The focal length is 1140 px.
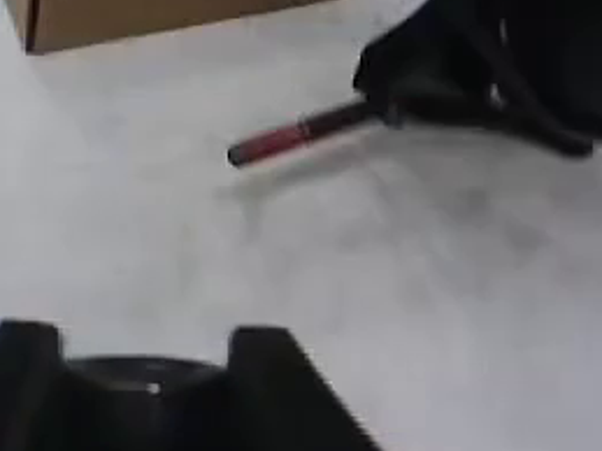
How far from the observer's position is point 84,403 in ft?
0.360

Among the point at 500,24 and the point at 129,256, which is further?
the point at 129,256

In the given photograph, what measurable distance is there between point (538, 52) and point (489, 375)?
0.433 feet

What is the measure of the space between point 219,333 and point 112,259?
4.6 cm

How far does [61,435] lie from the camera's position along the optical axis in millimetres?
107

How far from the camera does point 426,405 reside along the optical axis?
0.416 metres

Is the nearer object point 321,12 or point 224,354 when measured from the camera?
point 224,354

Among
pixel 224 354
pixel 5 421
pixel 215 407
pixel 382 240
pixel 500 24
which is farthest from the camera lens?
pixel 382 240

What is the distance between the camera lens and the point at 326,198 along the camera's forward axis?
0.452m

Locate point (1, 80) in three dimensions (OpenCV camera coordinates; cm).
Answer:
(-11.8, -5.7, 44.2)

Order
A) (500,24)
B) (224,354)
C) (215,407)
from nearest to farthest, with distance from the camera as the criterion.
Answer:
(215,407) → (500,24) → (224,354)

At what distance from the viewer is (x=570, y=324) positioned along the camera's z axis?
0.451 metres

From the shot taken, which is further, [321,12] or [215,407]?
[321,12]

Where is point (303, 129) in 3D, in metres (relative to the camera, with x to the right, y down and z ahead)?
(0.001, -0.037, 0.442)

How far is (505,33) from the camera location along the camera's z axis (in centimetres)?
34.5

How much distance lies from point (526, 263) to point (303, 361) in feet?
1.185

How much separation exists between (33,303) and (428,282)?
14.8cm

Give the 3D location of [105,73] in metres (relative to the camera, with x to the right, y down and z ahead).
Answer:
(-0.078, -0.061, 0.457)

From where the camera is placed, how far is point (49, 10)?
43.1 cm

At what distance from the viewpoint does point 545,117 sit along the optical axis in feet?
1.182

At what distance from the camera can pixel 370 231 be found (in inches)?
17.71

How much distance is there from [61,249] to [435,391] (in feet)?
0.458

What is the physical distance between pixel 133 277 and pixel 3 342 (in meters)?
0.304
